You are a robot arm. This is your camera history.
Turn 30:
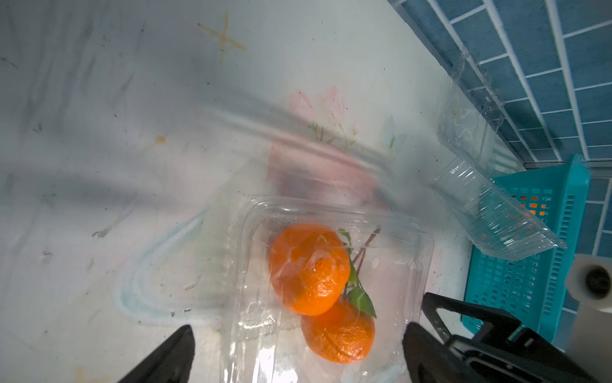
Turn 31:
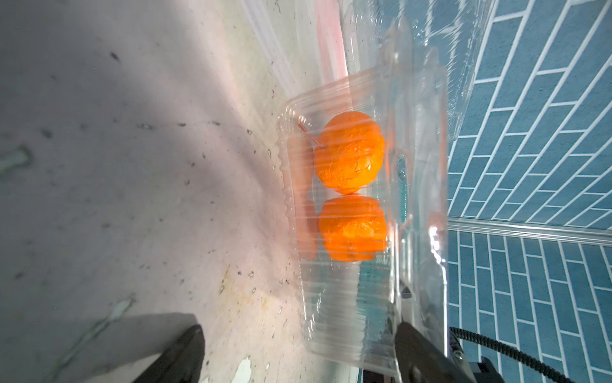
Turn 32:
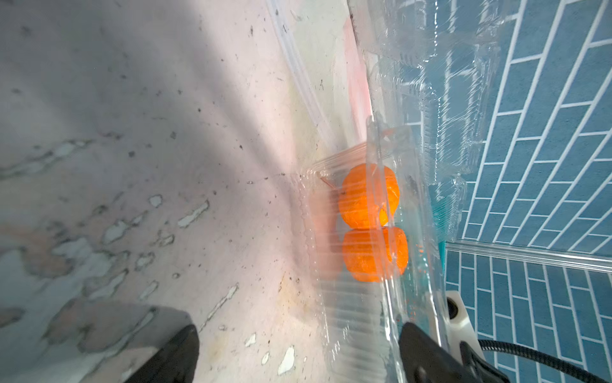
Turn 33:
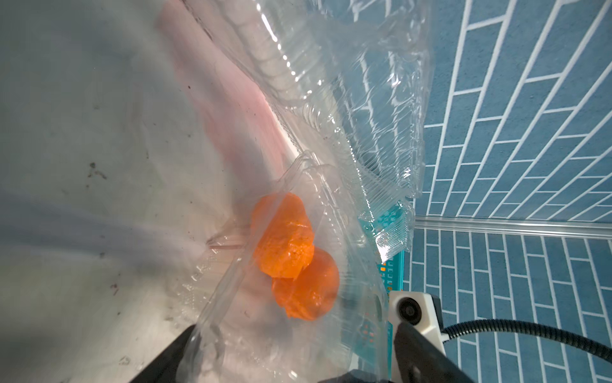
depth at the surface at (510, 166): 18.1 inches
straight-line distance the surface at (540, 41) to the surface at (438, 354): 15.6 inches
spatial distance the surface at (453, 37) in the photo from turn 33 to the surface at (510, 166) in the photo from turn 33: 13.1 inches
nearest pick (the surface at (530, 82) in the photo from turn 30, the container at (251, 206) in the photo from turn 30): the container at (251, 206) in the photo from turn 30
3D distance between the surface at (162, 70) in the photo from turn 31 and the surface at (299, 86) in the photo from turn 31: 4.1 inches
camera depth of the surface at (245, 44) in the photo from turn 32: 4.3 inches
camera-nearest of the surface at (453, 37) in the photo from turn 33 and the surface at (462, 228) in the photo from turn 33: the surface at (453, 37) in the photo from turn 33
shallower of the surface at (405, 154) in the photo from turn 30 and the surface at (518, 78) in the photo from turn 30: the surface at (405, 154) in the photo from turn 30
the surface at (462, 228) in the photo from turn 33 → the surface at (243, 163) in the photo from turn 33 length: 31.4 inches
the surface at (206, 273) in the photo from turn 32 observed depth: 3.9 inches
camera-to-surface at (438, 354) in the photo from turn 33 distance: 2.8 inches
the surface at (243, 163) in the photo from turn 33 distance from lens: 6.6 inches
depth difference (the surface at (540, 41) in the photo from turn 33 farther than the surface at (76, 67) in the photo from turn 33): 7.2 inches
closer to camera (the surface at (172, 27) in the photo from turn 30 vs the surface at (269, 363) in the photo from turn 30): the surface at (172, 27) in the photo from turn 30
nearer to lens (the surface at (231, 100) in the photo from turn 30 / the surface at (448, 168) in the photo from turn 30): the surface at (231, 100) in the photo from turn 30
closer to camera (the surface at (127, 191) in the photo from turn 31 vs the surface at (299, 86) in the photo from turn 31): the surface at (127, 191) in the photo from turn 31
